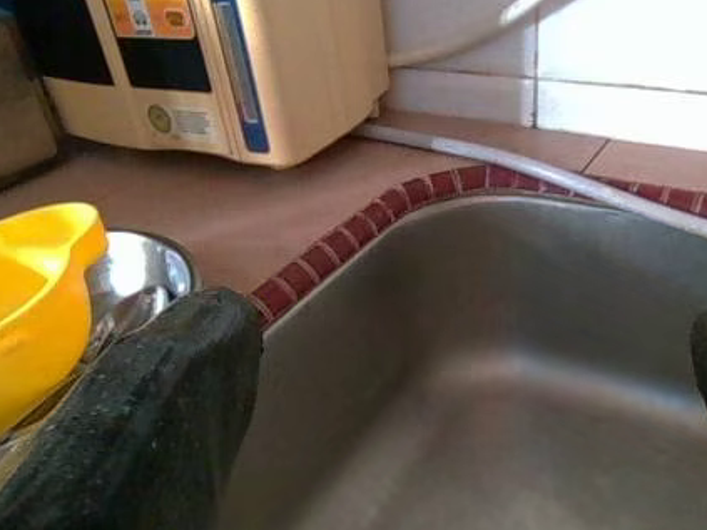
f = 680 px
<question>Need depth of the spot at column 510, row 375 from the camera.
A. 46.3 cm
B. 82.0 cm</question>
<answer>A</answer>
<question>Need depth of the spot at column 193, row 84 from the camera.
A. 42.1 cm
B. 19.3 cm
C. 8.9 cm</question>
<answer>A</answer>
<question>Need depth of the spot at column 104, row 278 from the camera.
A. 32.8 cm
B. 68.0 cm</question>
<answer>A</answer>
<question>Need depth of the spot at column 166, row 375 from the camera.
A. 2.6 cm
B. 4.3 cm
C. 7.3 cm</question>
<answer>C</answer>
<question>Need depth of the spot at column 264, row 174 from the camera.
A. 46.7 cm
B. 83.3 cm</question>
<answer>A</answer>
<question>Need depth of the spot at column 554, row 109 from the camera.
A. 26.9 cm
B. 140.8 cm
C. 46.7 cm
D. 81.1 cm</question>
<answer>C</answer>
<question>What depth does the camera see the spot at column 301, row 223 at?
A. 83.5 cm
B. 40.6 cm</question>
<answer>B</answer>
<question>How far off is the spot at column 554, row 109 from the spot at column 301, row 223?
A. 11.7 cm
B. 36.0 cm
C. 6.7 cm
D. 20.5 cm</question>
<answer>D</answer>
